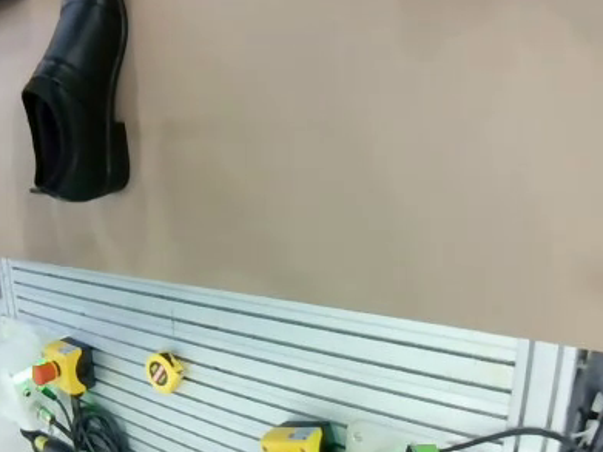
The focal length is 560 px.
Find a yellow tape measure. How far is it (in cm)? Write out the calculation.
Position in the image: (164, 372)
Edges: (155, 354), (174, 391)
Size in pixels = sqrt((174 - 155)^2 + (391 - 354)^2) = 42 px
True size: about 6.2 cm
Distance = focal length * true size / size in pixels = 560 * 6.2 / 42 = 82.7 cm
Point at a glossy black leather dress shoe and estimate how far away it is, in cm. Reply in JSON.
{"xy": [68, 97], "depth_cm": 49.3}
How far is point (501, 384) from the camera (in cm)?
52.6
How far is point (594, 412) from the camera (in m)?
1.057
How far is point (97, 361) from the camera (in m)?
0.960
